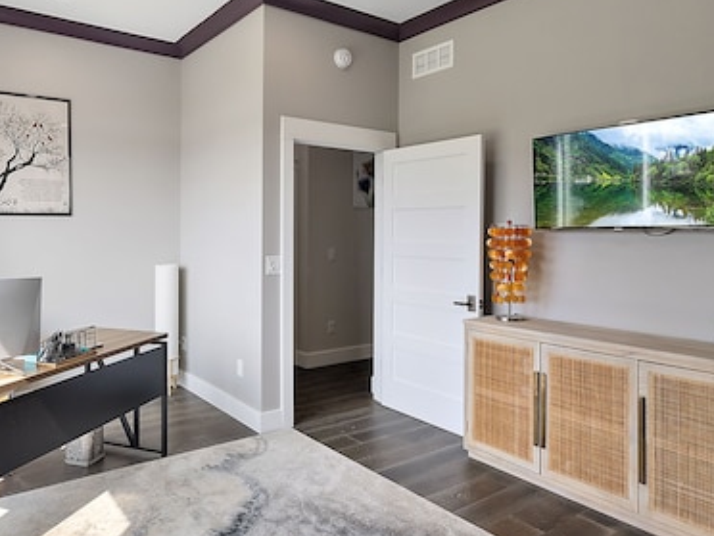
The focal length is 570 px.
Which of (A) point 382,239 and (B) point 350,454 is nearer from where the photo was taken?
(B) point 350,454

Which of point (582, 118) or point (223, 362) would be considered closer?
point (582, 118)

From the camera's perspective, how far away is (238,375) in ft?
13.0

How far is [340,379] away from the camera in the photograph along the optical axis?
514 cm

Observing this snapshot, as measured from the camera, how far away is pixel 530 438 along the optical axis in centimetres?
318

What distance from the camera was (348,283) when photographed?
19.5ft

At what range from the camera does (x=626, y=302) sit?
125 inches

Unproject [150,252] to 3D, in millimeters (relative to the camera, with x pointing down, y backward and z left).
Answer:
(-128, -4538, 1711)

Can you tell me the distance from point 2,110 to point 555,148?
12.0 ft

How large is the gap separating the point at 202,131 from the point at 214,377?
6.23 feet

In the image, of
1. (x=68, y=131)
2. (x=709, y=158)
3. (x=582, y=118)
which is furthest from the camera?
(x=68, y=131)

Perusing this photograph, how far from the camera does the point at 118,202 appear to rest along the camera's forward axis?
4331mm

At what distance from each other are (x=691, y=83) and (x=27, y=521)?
3.69 m

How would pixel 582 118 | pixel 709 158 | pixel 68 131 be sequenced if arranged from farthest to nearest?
pixel 68 131 > pixel 582 118 > pixel 709 158

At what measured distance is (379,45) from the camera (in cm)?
421

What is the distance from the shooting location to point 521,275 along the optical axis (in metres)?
3.41

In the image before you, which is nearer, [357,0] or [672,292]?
[672,292]

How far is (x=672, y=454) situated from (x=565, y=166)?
1.48 metres

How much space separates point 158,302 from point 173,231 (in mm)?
617

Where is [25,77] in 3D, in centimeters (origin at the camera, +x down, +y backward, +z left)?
(-138, -384, 242)

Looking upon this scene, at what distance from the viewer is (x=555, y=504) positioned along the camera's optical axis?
117 inches

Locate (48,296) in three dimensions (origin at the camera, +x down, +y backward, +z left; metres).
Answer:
(0.22, -4.05, 2.31)

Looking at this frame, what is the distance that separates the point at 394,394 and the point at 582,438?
61.6 inches
